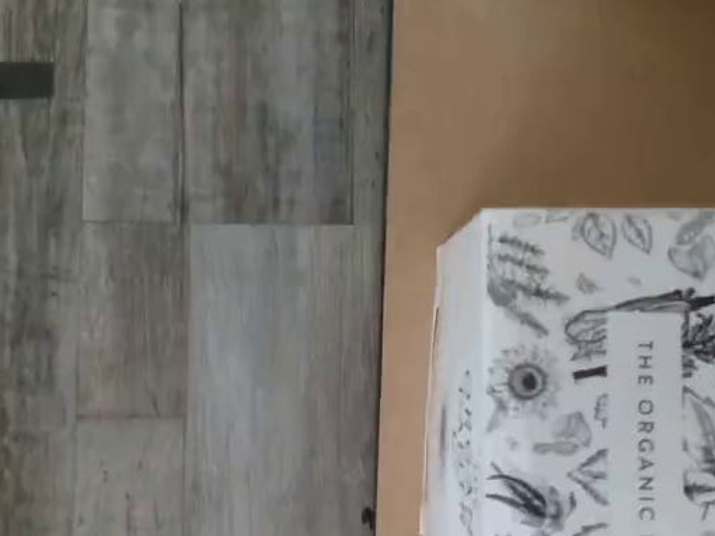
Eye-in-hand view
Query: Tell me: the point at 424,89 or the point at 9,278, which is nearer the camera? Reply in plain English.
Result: Between the point at 424,89 and the point at 9,278, the one that comes first in depth is the point at 424,89.
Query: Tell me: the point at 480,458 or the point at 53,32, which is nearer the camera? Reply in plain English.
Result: Between the point at 480,458 and the point at 53,32, the one that comes first in depth is the point at 480,458.
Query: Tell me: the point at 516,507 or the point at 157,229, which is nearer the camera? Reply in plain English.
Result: Between the point at 516,507 and the point at 157,229, the one that comes first in depth is the point at 516,507.
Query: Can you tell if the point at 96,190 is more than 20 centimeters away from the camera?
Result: Yes.
